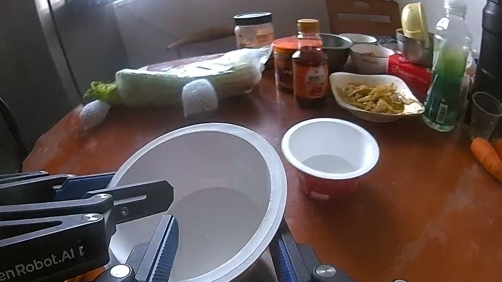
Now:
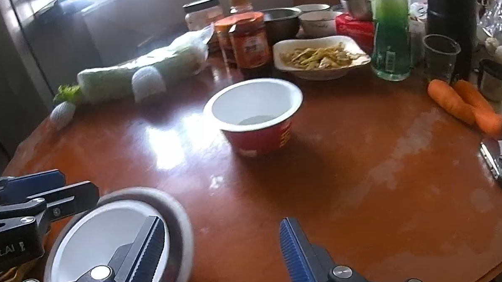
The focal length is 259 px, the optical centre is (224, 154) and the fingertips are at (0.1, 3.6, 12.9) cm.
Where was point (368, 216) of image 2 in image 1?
[423, 269]
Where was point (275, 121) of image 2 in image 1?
[358, 173]
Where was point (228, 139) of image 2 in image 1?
[299, 177]
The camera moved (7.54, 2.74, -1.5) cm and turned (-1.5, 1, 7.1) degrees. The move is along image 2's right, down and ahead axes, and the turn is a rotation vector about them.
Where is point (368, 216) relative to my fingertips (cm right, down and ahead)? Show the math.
Match in image 1: (423, 269)
Lens distortion: too large to triangulate
Depth by eye ≈ 19.6 cm
Right of the camera ≈ 12.6 cm
Down from the camera ≈ 5.4 cm
Offset = (right, down, depth) - fingertips = (12.6, 5.4, 19.6) - (0.1, 3.6, 12.9) = (12.5, 1.8, 6.7) cm
If I closed now, would that point be between the fingertips? no
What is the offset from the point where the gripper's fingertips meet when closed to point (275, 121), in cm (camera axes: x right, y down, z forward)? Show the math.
Match in image 1: (358, 173)
Lens distortion: too large to triangulate
Depth by eye ≈ 24.0 cm
Right of the camera = (x - centre x) × depth / focal length = (275 - 224) × 24.0 / 259 = 4.7 cm
Down from the camera = (y - centre y) × depth / focal length = (121 - 154) × 24.0 / 259 = -3.1 cm
Offset = (right, down, depth) - fingertips = (4.7, -3.1, 24.0) - (0.1, 3.6, 12.9) = (4.6, -6.7, 11.1) cm
If I closed now, would that point be between the fingertips? no
